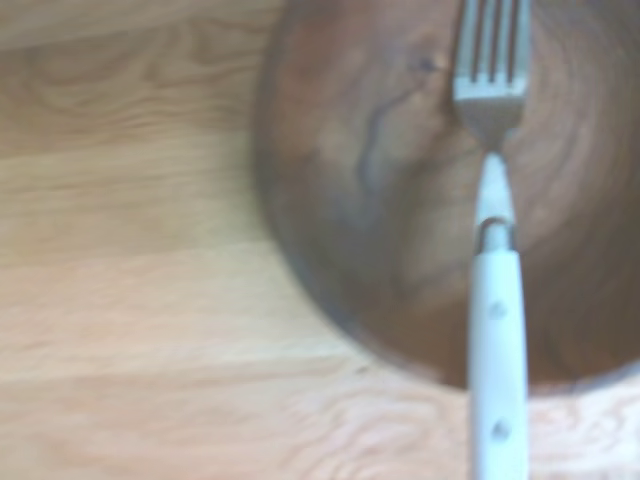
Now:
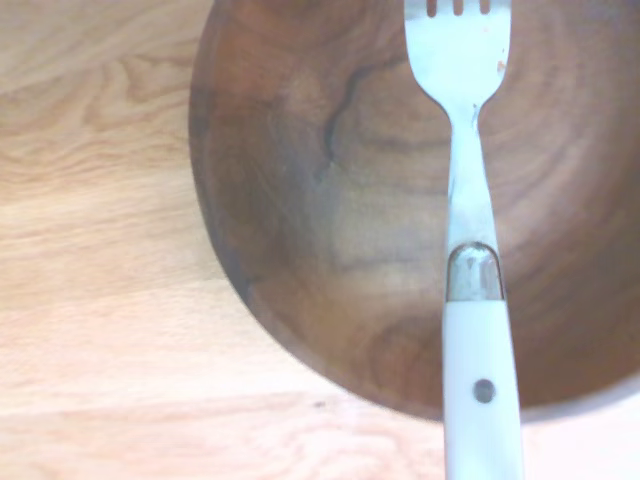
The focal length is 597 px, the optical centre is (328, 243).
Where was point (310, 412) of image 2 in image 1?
[353, 378]
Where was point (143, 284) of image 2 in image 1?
[187, 243]
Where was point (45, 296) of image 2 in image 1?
[76, 251]
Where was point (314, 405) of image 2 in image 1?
[357, 371]
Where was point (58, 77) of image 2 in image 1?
[120, 32]
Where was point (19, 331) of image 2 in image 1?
[40, 287]
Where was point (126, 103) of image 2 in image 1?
[190, 63]
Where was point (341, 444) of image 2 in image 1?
[382, 411]
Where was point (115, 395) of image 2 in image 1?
[142, 357]
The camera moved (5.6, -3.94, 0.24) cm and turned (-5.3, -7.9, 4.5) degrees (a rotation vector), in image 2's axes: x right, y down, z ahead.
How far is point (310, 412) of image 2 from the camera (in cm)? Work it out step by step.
In image 1: (353, 378)
Lens distortion: small
Corrected for the turn = (353, 378) rotated by (5.3, 7.9, -4.5) degrees = (444, 317)
Disparity in x = 444 - 310 = 134 px
Pixels from centre = 444 - 328 = 116 px
Depth = (focal length * move right - pixels from centre * move ahead) / disparity = (597 * 5.6 - 116 * 0.24) / 134 = (3343.2 - 27.84) / 134 = 3315.36 / 134 = 24.7 cm
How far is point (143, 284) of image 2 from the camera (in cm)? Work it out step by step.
In image 1: (187, 243)
Lens distortion: small
Corrected for the turn = (187, 243) rotated by (5.3, 7.9, -4.5) degrees = (270, 196)
Disparity in x = 270 - 143 = 127 px
Pixels from centre = 270 - 328 = -58 px
Depth = (focal length * move right - pixels from centre * move ahead) / disparity = (597 * 5.6 - (-58) * 0.24) / 127 = (3343.2 - (-13.92)) / 127 = 3357.12 / 127 = 26.4 cm
